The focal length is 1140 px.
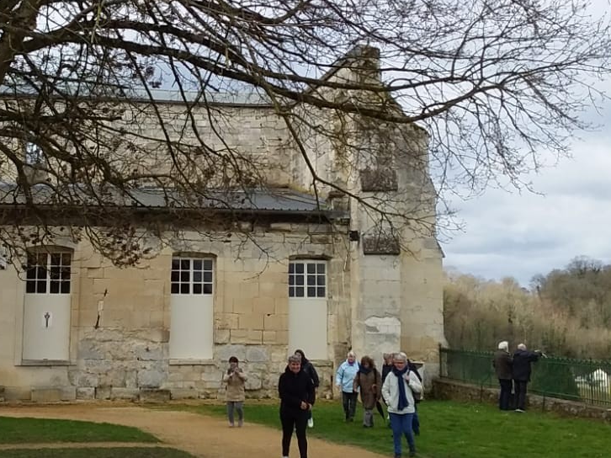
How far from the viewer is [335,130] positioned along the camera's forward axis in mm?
11781

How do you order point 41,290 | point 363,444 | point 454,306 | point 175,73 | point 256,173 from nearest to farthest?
point 175,73, point 256,173, point 363,444, point 41,290, point 454,306

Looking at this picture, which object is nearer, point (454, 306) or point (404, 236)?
point (404, 236)

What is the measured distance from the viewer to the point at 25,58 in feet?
36.7

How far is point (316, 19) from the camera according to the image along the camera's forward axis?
31.7 ft

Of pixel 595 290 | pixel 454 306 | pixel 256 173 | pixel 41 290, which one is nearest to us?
pixel 256 173

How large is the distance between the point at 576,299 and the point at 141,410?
158ft

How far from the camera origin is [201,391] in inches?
1170

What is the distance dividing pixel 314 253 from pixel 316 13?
831 inches

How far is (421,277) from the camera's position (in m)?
33.0

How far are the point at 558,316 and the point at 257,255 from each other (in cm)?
2864

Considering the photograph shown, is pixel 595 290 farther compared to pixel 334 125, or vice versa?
pixel 595 290

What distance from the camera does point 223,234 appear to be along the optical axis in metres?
29.1

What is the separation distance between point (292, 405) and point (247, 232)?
16.0 feet

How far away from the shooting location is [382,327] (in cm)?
2987

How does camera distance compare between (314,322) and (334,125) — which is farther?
(314,322)

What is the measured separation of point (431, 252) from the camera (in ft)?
110

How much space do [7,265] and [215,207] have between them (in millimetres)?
15278

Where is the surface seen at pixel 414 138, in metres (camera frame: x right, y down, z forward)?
(1.08, -0.91, 11.50)

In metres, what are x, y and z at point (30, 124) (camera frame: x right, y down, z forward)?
(-3.30, -1.25, 13.48)

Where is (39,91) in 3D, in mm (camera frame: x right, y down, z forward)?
(-2989, -1540, 12591)

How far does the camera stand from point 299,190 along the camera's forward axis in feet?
111

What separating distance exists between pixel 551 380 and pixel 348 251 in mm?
6657
